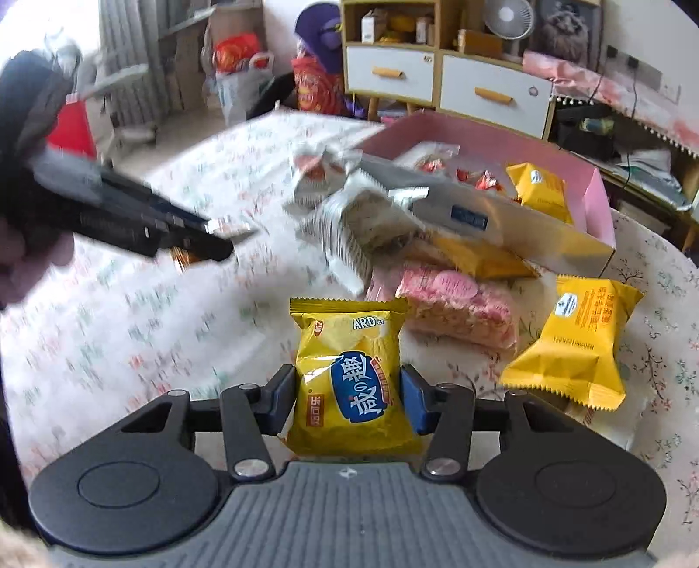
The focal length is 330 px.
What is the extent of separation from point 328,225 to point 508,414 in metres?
0.169

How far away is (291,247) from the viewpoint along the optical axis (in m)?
0.264

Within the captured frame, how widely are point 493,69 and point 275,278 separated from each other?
97.1cm

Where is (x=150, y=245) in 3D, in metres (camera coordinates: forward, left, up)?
(0.138, 0.096, 0.025)

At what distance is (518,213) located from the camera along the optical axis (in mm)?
218

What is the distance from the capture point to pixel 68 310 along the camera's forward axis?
0.223m

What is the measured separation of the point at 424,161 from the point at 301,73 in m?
1.261

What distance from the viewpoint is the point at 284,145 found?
423 millimetres

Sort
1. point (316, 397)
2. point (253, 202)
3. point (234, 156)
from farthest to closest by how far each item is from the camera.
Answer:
point (234, 156), point (253, 202), point (316, 397)

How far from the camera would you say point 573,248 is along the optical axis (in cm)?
20.7

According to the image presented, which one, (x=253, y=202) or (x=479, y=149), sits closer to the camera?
(x=253, y=202)

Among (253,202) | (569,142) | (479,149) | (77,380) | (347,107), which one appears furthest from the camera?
(347,107)

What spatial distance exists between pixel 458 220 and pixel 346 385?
0.192m

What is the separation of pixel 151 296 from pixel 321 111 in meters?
1.356

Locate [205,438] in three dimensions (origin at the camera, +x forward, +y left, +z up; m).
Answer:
(0.153, 0.077, -0.077)

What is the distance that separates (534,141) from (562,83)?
2.087ft

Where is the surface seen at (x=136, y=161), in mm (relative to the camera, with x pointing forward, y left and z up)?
(1384, 1141, 737)

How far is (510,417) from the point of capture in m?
0.073

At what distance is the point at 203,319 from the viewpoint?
0.705 ft

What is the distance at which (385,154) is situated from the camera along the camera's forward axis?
0.339 m

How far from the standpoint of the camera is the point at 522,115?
0.776 m

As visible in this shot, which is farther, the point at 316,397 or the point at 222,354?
the point at 222,354
